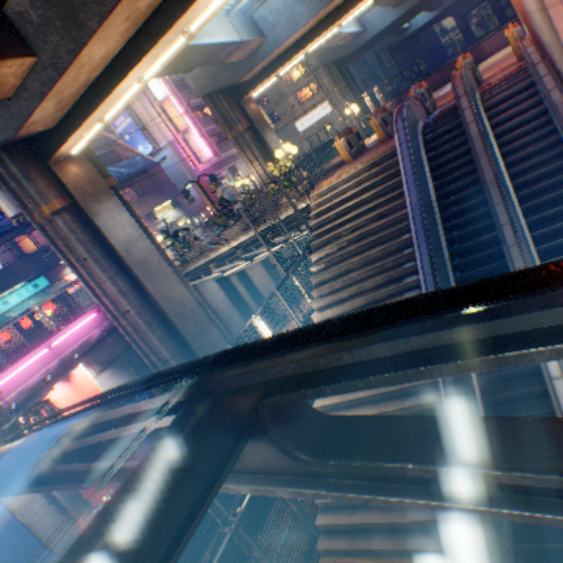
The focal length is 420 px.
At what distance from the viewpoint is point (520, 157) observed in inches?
398

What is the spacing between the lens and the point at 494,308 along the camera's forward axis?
136cm

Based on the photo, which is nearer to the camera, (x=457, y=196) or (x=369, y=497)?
(x=369, y=497)

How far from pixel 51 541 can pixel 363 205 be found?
1480cm

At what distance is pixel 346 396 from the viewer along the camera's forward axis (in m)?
10.9

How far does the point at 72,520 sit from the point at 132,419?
1445 centimetres

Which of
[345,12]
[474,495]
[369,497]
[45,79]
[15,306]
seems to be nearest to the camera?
[474,495]

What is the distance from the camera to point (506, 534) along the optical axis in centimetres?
744

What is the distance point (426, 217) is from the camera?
10362 mm

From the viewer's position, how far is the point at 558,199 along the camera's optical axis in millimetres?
9114

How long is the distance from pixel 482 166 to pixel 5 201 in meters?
19.3

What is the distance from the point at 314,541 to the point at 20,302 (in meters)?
23.6

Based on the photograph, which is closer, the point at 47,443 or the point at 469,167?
the point at 47,443

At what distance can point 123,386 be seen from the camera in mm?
3027

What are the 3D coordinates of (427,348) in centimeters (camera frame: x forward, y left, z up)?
(157, -56, -25)

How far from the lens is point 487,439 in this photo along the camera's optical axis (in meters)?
1.78

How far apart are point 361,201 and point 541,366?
7.48 metres

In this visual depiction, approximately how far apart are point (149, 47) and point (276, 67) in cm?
1440

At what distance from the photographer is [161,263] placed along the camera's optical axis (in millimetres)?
18155

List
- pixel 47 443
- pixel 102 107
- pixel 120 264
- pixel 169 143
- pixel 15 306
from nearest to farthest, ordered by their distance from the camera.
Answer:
pixel 47 443, pixel 102 107, pixel 120 264, pixel 15 306, pixel 169 143

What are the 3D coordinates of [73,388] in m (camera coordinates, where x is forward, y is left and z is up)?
(16.36, 7.34, -3.73)

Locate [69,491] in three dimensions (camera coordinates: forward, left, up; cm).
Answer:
(1597, 711, -708)

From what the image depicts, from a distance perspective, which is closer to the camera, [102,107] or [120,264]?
[102,107]
